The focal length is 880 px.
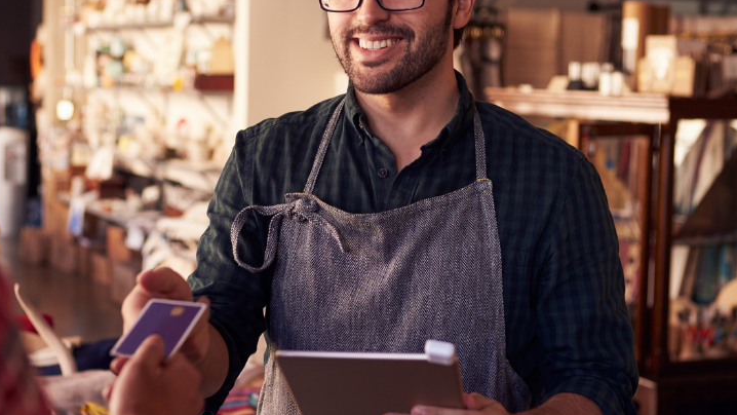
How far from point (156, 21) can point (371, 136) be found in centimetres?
526

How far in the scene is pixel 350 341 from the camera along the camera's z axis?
1638 millimetres

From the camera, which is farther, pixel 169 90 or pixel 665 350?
pixel 169 90

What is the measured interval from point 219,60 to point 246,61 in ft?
1.92

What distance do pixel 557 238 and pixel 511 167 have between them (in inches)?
6.7

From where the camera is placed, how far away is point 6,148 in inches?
352

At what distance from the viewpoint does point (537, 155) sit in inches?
66.6

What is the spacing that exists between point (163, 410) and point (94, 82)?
284 inches

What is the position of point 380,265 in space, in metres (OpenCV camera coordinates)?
(0.02, 0.11, 1.64)

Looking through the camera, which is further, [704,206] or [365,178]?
[704,206]

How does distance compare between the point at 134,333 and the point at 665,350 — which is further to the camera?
the point at 665,350

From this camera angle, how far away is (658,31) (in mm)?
4087

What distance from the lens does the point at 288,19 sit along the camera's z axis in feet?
17.3

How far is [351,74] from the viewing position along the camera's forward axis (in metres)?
1.72

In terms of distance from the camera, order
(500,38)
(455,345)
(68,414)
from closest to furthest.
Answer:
(455,345), (68,414), (500,38)

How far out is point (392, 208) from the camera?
1.71m

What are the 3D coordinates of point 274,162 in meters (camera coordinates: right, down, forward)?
(-0.19, -0.09, 1.77)

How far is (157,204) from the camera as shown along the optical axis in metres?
6.99

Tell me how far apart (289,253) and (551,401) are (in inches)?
21.4

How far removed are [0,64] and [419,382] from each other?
36.3ft

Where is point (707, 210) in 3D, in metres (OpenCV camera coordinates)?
(1.38, 0.01, 3.69)

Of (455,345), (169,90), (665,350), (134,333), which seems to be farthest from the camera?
(169,90)

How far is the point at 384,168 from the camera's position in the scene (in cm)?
173
